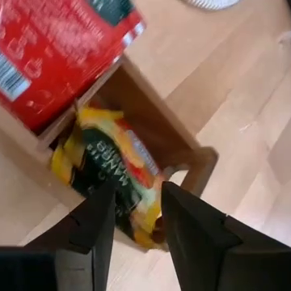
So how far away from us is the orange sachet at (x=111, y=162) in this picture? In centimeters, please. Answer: I'd say 12.8 cm.
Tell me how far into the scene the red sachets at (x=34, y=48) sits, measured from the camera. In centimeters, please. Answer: 11.3 cm from the camera.
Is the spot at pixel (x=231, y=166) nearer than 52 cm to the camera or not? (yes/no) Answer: Yes
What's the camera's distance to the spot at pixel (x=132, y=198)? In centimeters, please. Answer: About 13.1 cm.
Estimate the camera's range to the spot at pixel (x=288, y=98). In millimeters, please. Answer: Around 375 mm.
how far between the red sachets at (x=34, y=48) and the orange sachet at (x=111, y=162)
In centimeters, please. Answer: It comes to 6.3 cm.
